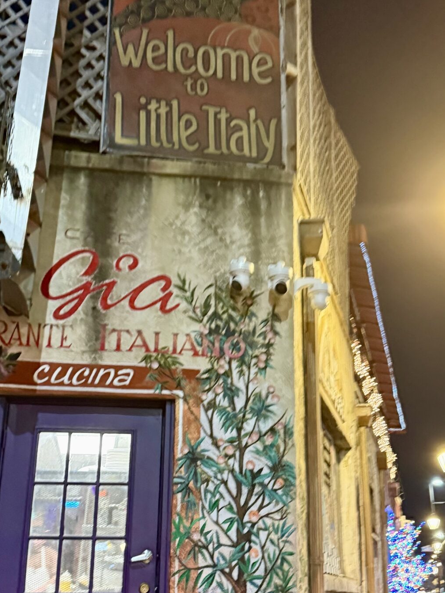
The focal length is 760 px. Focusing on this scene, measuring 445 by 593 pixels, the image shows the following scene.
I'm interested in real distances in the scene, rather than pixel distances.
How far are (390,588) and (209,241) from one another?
1049cm

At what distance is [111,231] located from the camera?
574cm

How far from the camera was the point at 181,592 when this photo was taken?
4.94 m

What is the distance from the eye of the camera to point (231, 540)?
16.6 ft

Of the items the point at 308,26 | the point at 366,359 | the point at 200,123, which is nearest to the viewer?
the point at 200,123

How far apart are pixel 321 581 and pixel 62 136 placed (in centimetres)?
391

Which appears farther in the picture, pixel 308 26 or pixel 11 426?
pixel 308 26

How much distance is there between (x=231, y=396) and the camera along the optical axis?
5.39 meters

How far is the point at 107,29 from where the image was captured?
6.51 meters

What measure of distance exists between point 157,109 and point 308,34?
8.32 feet

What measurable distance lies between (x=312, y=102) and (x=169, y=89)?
2290mm

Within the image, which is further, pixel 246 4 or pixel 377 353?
pixel 377 353

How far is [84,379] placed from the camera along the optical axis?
17.4 feet

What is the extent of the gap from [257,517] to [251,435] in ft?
1.85

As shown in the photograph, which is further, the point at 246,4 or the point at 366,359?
the point at 366,359

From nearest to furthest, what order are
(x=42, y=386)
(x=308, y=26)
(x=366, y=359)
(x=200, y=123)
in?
(x=42, y=386) < (x=200, y=123) < (x=308, y=26) < (x=366, y=359)

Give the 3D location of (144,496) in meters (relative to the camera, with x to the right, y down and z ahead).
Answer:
(-0.54, 1.38, 5.18)

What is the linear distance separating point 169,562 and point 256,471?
0.84 m

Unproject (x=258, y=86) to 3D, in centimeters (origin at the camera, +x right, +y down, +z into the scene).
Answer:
(30, -177, 648)

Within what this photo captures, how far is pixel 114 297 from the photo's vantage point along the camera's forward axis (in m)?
5.55

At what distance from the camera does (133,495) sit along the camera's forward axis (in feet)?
17.0

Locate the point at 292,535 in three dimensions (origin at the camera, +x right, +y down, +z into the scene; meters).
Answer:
(0.48, 1.64, 5.13)

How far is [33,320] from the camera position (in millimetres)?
5421
